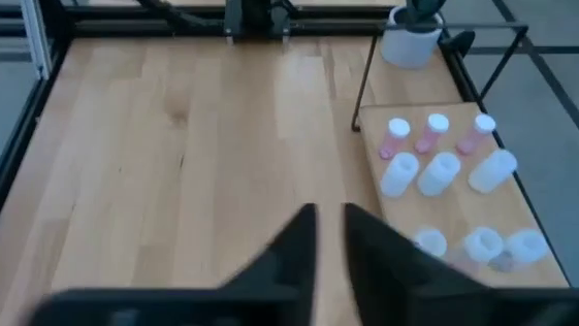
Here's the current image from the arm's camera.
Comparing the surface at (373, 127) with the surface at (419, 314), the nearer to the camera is the surface at (419, 314).
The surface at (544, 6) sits two thousand three hundred forty-one millimetres from the camera.
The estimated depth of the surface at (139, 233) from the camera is four hundred forty-eight millimetres.
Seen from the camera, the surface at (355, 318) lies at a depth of three hundred ninety-eight millimetres.
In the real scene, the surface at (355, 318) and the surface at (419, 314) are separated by three hundred eighty-three millimetres, point to point.
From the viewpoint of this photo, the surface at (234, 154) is five hundred twenty millimetres away.
